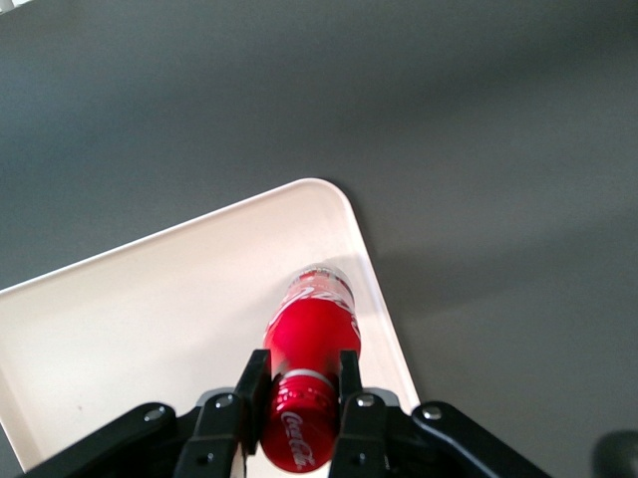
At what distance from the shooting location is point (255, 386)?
12.5 cm

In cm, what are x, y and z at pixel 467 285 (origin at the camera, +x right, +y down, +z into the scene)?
(11.5, 3.7, 30.8)

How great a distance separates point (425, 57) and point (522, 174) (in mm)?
117

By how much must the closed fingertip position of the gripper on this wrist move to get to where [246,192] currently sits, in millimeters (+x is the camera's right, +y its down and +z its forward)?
(-53, -91, 157)

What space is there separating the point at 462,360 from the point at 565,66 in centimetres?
24.2

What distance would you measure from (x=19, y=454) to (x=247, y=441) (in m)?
0.374

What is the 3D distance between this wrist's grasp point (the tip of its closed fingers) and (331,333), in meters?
0.023

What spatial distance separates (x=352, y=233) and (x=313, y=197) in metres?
0.042

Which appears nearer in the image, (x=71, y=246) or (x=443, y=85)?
(x=443, y=85)

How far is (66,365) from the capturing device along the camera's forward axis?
1.122ft

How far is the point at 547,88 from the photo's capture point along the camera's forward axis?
0.286m

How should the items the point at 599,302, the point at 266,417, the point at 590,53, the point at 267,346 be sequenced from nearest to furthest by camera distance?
the point at 266,417
the point at 267,346
the point at 590,53
the point at 599,302

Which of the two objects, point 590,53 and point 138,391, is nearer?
point 590,53

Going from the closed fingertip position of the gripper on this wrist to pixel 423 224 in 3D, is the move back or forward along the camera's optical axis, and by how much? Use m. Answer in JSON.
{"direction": "forward", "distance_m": 0.150}

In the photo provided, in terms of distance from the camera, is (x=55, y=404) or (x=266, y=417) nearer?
(x=266, y=417)

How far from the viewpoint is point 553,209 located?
296 millimetres

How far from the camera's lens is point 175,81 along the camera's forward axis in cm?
30.6

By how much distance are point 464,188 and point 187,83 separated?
234 millimetres

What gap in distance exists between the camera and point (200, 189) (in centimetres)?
31.5

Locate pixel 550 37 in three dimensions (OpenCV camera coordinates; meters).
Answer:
(0.168, -0.150, 0.282)

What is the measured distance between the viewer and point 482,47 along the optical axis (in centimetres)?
28.6

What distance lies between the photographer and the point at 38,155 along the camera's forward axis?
0.322 metres

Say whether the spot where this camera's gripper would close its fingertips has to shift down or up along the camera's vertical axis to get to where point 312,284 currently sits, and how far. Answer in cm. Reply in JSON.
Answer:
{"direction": "up", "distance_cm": 2.6}

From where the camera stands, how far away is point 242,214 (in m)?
0.313

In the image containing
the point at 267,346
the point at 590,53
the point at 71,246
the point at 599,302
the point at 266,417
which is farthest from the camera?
the point at 71,246

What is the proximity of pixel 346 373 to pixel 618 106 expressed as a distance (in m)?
0.301

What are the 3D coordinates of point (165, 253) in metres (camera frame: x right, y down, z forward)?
(-0.132, 0.012, 0.322)
